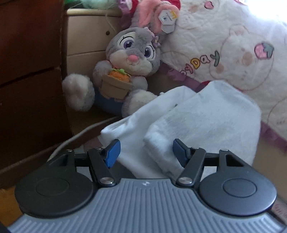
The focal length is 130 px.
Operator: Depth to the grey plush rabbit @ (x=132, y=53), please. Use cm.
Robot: 39.7cm
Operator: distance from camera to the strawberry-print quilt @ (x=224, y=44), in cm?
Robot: 34.6cm
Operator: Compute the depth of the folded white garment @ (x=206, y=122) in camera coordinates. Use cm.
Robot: 18.1cm
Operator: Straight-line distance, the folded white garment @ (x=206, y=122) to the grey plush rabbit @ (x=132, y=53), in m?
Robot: 0.322m
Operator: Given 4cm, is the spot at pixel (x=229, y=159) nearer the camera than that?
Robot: No
